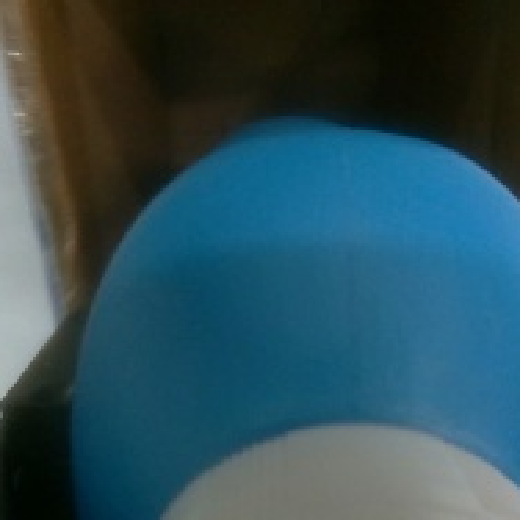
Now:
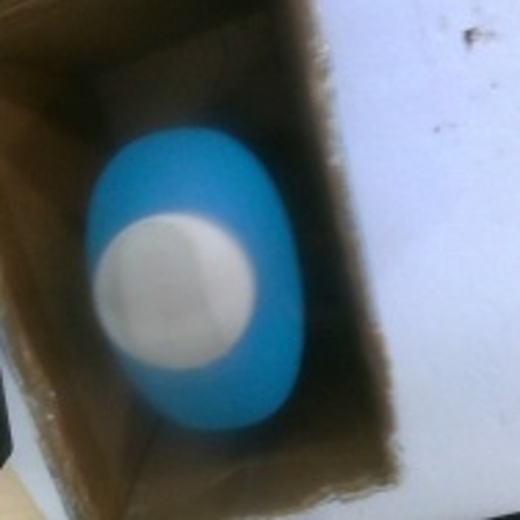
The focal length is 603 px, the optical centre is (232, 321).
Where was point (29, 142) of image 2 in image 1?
[108, 67]
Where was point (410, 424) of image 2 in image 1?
hidden
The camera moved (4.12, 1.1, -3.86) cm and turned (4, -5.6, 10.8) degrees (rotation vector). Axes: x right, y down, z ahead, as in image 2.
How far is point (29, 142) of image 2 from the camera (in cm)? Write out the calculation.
Same point in image 1: (108, 67)
Lens distortion: small
Without the rotation = (108, 67) rotated by (-4, 5.6, -10.8) degrees = (131, 140)
Parallax in x = 131 - 29 = 102 px
Pixels from centre = 131 - 232 = -101 px
Depth = (focal length × move right - pixels from centre × move ahead) / parallax = (603 × 4.12 - (-101) × (-3.86)) / 102 = (2484.36 - 389.86) / 102 = 2094.5 / 102 = 20.5 cm
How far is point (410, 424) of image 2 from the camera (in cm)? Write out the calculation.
Same point in image 1: hidden, so can't triangulate
Depth ≈ 33.6 cm
